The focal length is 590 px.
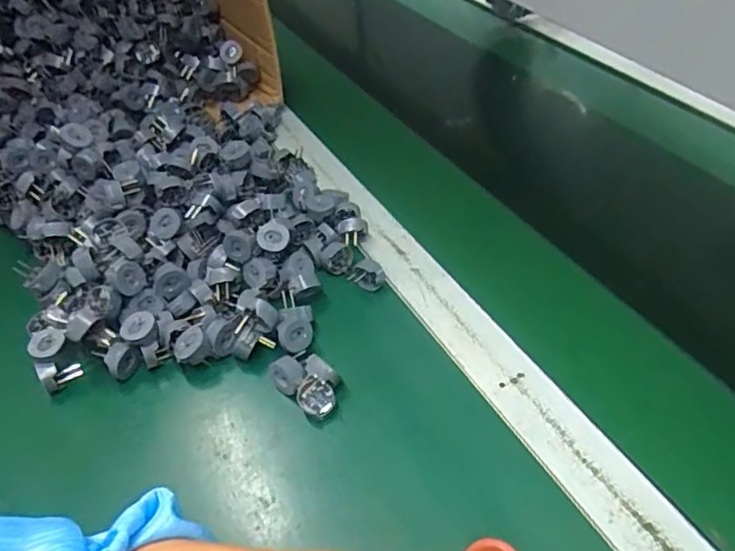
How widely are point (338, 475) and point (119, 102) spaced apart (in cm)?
50.8

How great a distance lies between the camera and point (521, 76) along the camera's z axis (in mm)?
959

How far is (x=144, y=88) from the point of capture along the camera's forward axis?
692 mm

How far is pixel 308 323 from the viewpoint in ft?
1.589

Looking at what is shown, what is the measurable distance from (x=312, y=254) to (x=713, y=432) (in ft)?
1.184

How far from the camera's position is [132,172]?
0.552m

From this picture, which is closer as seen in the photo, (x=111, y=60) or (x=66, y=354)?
(x=66, y=354)

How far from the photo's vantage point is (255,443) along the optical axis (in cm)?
42.9

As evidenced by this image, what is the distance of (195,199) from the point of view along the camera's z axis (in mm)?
553

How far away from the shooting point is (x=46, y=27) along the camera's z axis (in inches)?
27.27

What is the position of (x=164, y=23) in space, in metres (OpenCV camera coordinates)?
(-0.248, -0.308, 0.721)

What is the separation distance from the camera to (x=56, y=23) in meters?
0.693

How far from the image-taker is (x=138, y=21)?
0.731m

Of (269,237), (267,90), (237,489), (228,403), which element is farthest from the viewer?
(267,90)

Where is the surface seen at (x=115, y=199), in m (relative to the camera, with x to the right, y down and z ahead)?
(-0.231, -0.070, 0.540)

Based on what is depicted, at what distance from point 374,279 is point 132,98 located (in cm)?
38.6

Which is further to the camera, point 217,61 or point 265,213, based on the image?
point 217,61

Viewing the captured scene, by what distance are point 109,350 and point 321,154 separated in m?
0.308

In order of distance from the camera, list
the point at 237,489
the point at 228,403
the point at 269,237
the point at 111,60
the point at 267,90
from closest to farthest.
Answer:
the point at 237,489
the point at 228,403
the point at 269,237
the point at 111,60
the point at 267,90

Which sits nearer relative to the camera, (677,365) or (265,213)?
(677,365)

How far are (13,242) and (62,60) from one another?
0.217 m

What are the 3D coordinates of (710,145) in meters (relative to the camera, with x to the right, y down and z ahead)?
(0.555, -0.211, 0.955)

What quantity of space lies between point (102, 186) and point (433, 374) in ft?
1.195
